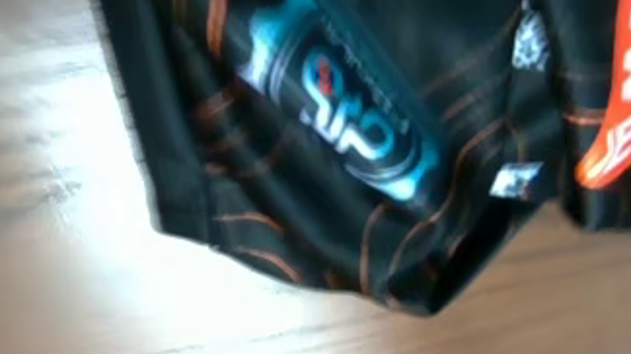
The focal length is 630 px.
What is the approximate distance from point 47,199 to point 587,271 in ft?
0.65

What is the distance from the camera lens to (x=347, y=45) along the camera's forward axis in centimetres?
14.1

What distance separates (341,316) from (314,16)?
0.12 m

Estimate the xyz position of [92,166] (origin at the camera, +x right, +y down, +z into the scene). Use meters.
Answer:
(-0.057, -0.003, 0.157)

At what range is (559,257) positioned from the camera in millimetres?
244

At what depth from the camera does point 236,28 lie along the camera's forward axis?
0.429 feet

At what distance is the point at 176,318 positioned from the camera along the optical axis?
0.20 meters

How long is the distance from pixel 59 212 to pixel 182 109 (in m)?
0.05

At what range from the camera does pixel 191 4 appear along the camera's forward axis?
12.7 centimetres

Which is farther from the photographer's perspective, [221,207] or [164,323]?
[164,323]

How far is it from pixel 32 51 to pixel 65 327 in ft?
0.29

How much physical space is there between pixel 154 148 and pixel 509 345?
0.18 metres

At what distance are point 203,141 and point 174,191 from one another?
2.1 centimetres

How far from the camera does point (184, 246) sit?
0.596ft

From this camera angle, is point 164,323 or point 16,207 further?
point 164,323

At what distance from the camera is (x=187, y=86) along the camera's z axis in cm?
14.3

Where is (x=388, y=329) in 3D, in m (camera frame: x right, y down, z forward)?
(0.026, 0.056, 0.235)

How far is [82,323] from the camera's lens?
184 millimetres

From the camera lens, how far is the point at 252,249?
177 mm

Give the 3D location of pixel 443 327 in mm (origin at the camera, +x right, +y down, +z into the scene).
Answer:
(47, 57, 244)
